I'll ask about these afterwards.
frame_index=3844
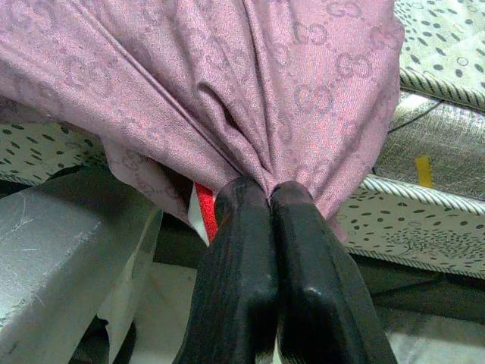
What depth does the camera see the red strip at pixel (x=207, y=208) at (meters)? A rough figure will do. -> 0.10 m.
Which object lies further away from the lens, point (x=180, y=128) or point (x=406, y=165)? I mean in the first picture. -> Point (x=406, y=165).
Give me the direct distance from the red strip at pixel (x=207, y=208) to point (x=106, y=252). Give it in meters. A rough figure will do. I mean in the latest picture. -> 0.08 m.
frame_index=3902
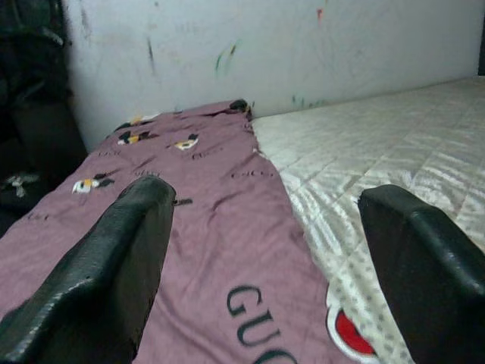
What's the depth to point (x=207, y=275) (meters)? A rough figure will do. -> 0.41 m.
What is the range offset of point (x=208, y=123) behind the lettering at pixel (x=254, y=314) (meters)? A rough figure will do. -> 0.85 m.
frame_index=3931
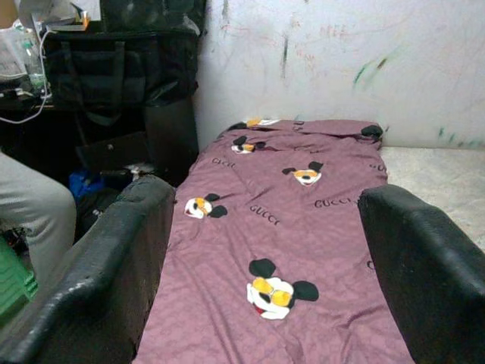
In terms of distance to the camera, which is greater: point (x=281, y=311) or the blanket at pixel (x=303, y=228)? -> The blanket at pixel (x=303, y=228).
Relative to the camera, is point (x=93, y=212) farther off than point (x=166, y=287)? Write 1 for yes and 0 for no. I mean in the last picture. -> 1
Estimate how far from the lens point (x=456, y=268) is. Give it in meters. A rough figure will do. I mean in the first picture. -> 0.40 m.
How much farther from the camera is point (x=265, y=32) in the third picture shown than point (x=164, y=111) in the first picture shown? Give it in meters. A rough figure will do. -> 1.01 m.
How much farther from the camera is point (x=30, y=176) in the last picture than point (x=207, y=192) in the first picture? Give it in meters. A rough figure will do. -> 0.75 m.
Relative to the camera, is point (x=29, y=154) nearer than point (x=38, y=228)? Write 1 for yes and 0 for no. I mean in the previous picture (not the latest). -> 0
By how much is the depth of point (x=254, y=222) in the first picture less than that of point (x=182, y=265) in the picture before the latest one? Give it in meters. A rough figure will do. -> 0.38 m.
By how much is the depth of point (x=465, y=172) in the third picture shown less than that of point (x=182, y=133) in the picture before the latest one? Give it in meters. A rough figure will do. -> 0.21 m.
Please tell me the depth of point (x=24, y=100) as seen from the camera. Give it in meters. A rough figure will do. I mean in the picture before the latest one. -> 0.96 m.
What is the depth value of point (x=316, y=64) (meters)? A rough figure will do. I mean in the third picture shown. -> 1.12 m.
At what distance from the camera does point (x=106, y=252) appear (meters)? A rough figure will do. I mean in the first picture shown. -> 0.16 m.
